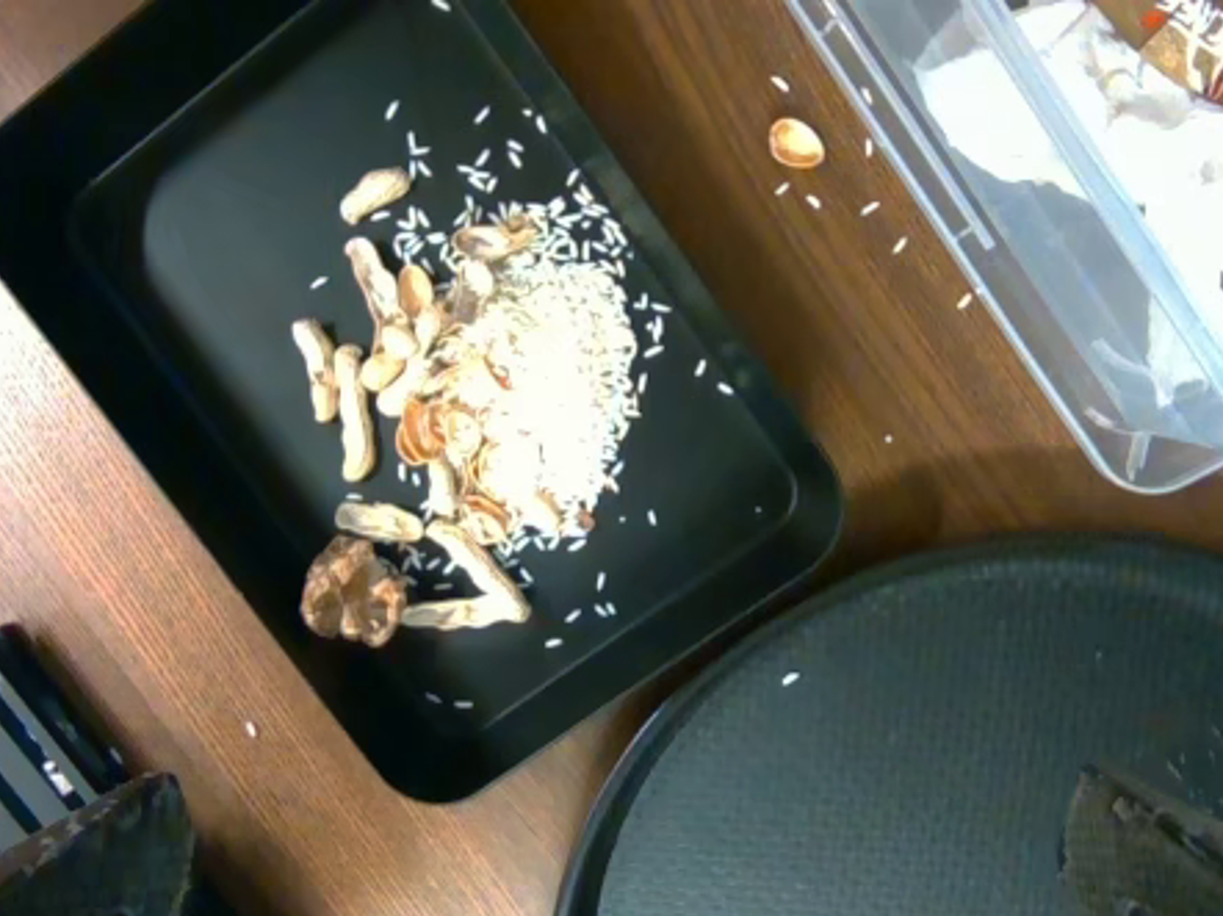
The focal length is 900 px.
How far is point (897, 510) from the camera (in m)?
0.332
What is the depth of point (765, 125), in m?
0.319
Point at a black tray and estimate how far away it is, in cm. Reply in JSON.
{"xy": [156, 181], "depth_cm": 32.6}
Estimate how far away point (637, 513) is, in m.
0.333
